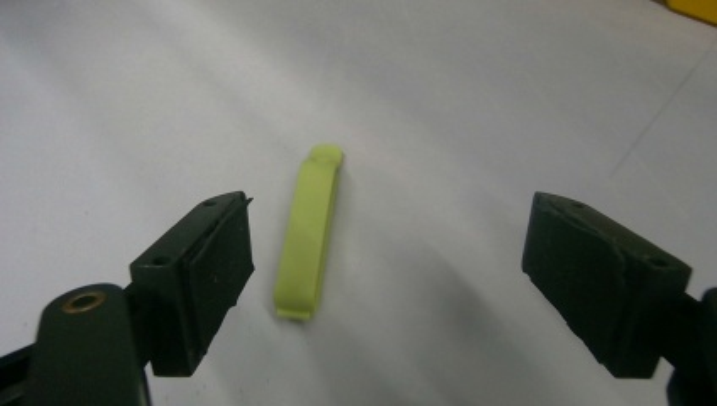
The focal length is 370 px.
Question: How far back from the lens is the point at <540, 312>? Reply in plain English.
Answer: The picture puts the point at <540, 312> at a depth of 11.8 cm.

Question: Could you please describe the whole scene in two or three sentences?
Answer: A narrow yellow-green object lies on a pale, smooth-looking surface between two dark gripper jaws. The jaws are open and reach in from the left and right sides. A bit of something yellow shows in the top right corner.

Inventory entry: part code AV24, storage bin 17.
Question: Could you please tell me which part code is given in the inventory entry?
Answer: AV24

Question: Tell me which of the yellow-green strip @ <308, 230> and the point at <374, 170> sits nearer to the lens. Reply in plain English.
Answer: In this photo, of the yellow-green strip @ <308, 230> and the point at <374, 170>, the one closer to the camera is the yellow-green strip @ <308, 230>.

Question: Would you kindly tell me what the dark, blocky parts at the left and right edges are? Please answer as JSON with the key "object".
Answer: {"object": "gripper jaws"}

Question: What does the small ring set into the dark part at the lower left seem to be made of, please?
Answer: Brass-coloured metal

